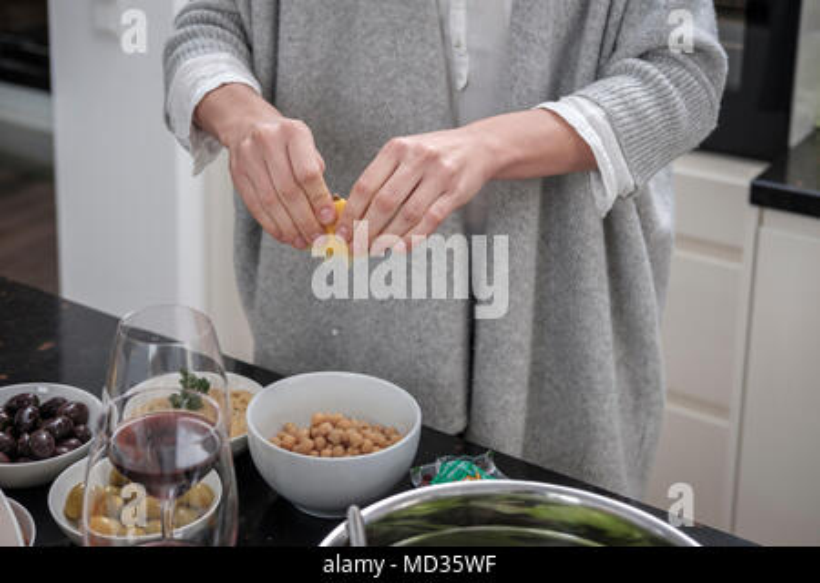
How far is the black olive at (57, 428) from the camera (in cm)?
98.6
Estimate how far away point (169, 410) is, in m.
0.690
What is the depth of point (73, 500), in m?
0.891
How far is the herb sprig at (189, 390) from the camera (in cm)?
72.3
